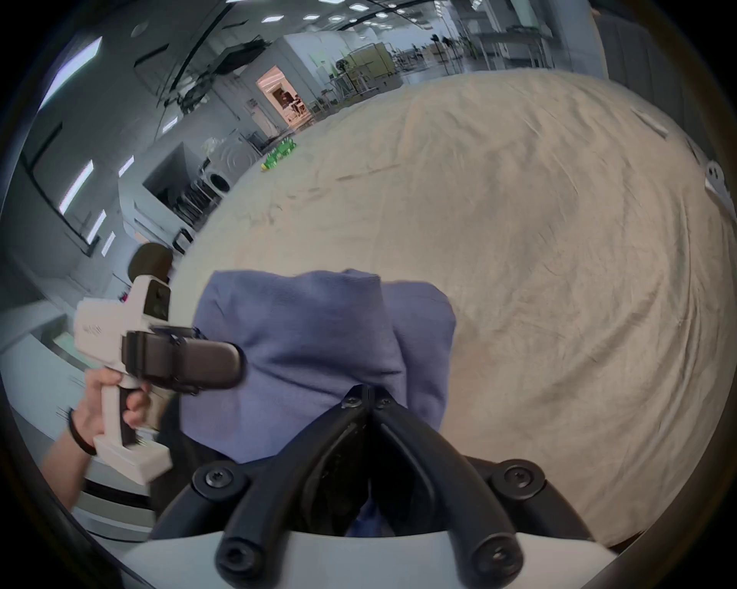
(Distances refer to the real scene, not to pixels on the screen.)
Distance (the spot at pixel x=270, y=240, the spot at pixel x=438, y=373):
0.307 meters
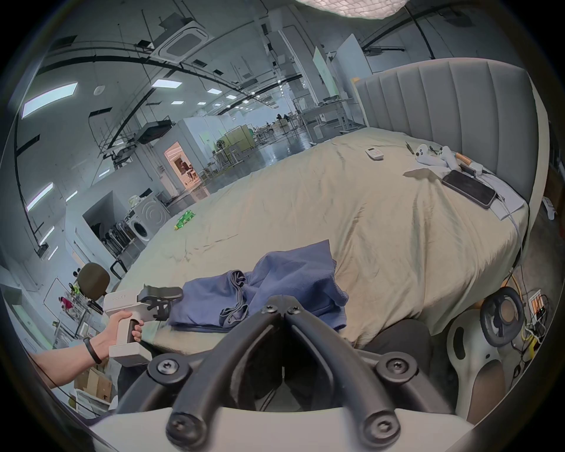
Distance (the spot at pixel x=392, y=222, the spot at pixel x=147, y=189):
8.599 meters
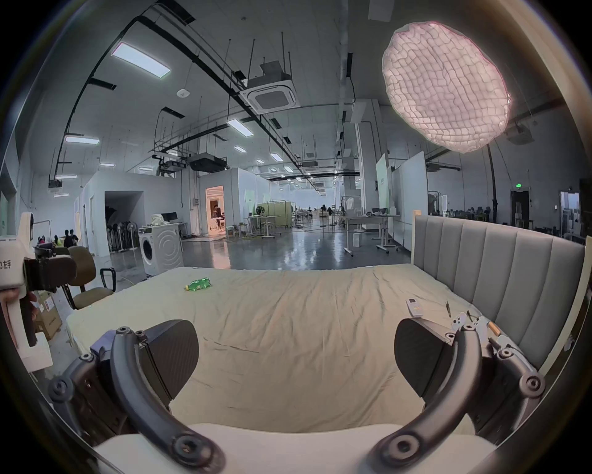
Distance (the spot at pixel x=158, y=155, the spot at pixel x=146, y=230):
5.176 meters
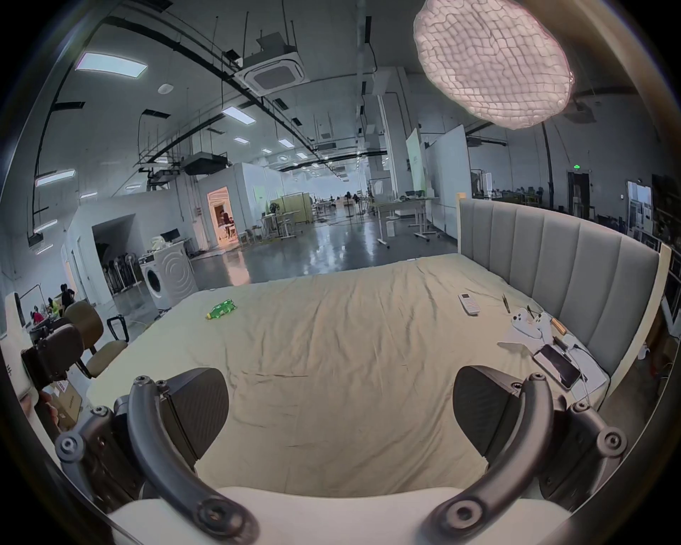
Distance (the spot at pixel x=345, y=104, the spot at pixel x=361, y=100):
0.919 meters
